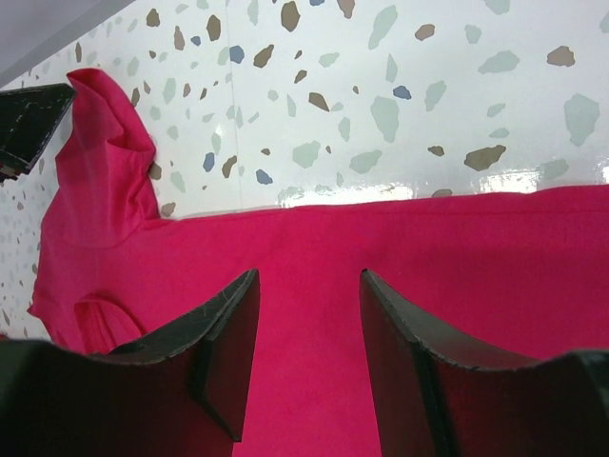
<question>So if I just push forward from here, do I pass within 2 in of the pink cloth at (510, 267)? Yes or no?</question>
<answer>no</answer>
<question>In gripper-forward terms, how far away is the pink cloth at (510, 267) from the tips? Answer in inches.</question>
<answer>That'd be 0.8 in.</answer>
